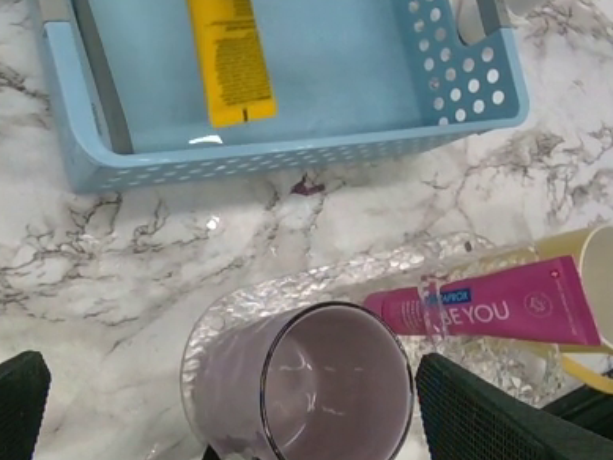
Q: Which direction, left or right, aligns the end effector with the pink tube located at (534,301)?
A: right
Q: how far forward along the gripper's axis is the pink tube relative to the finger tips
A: 4.3 inches
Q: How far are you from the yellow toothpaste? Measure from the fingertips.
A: 7.9 inches
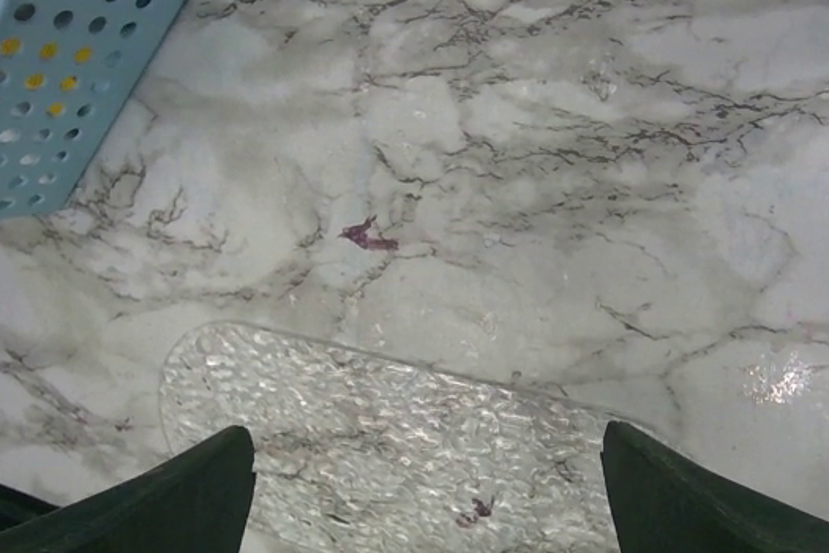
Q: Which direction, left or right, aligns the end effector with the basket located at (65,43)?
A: left
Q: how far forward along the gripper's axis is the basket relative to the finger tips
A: 6.6 inches
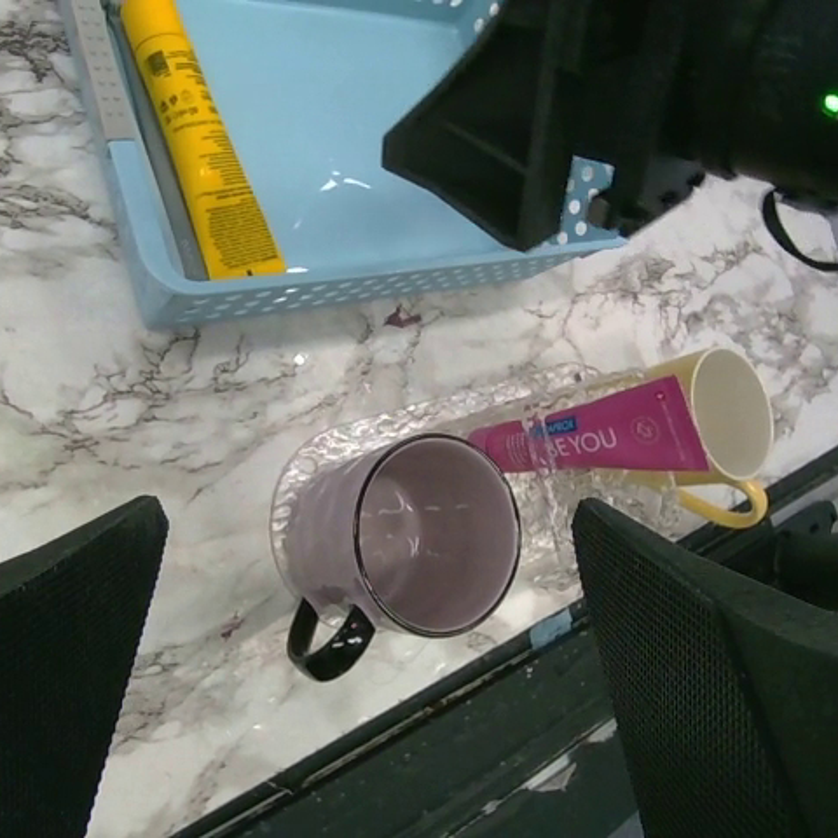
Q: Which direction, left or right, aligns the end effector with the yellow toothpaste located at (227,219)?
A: left
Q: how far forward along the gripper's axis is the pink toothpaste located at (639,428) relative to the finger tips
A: 4.9 inches
